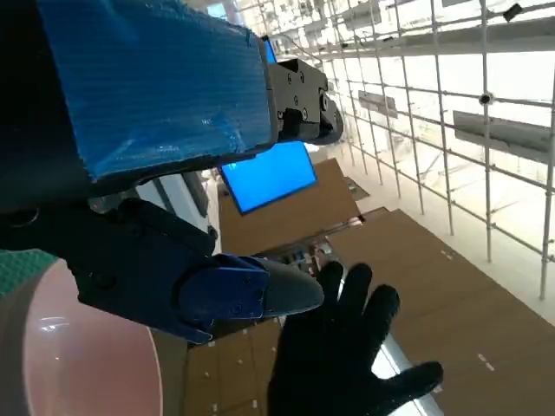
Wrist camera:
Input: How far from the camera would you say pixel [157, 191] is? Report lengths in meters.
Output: Approx. 1.12 meters
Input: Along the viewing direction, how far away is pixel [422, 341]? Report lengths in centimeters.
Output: Approx. 225 centimeters
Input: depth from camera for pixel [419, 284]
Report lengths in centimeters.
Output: Approx. 266 centimeters
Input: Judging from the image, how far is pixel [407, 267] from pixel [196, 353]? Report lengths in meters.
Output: Approx. 1.90 meters
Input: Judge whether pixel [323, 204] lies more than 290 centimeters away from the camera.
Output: Yes
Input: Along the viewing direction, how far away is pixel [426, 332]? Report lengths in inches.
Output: Approx. 91 inches
